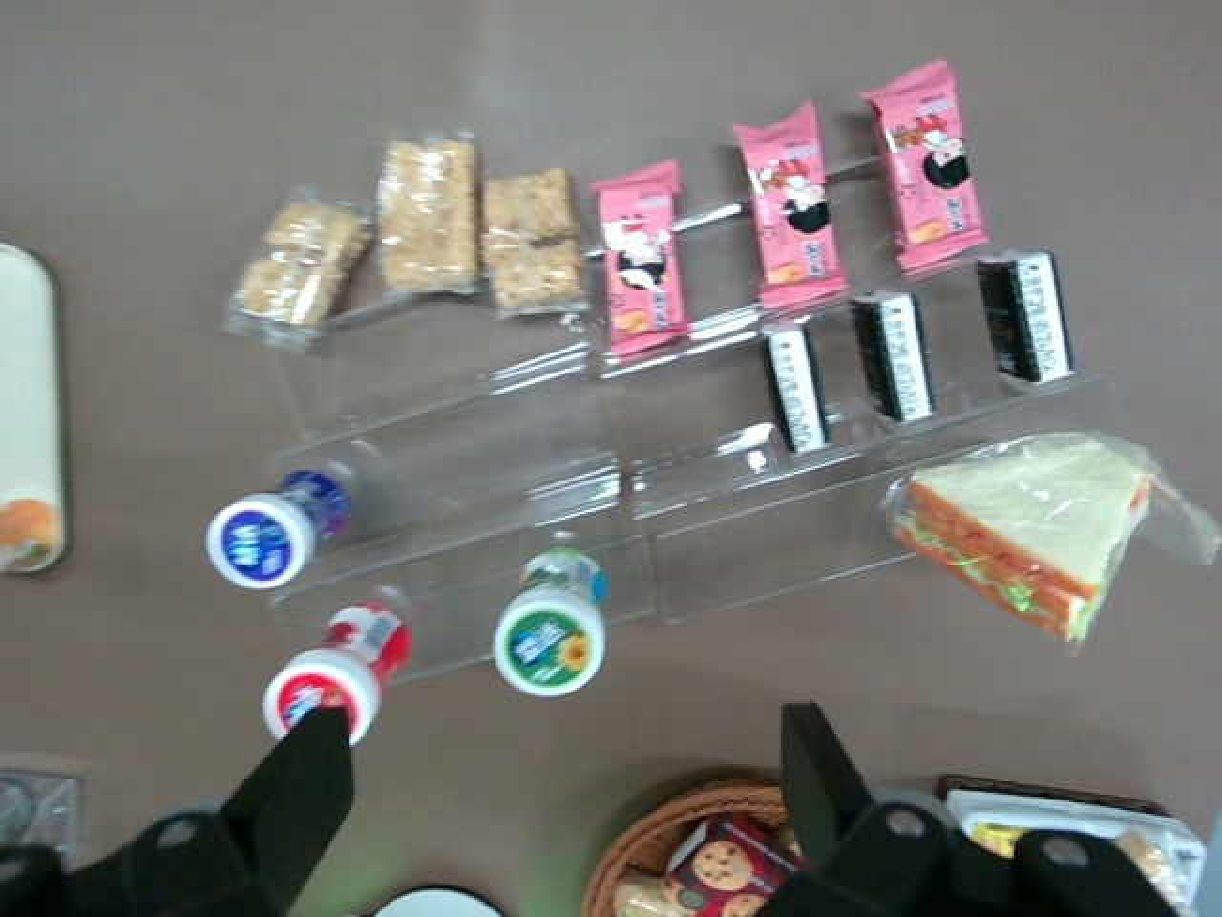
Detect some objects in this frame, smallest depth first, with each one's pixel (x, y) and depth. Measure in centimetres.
- wrapped sandwich: [1041, 526], 36.5 cm
- pink snack packet: [919, 119], 47.0 cm
- pink snack packet: [785, 165], 47.8 cm
- pink snack packet: [634, 211], 48.5 cm
- wrapped cracker bar: [533, 260], 51.1 cm
- wrapped cracker bar: [426, 191], 52.1 cm
- wrapped cracker bar: [308, 253], 52.7 cm
- clear plastic container: [726, 310], 56.1 cm
- clear plastic container: [371, 369], 57.8 cm
- clear acrylic display stand: [470, 444], 58.7 cm
- clear plastic container: [447, 470], 59.2 cm
- white plate: [31, 438], 59.5 cm
- clear plastic container: [739, 520], 59.8 cm
- brown wicker basket: [650, 843], 62.1 cm

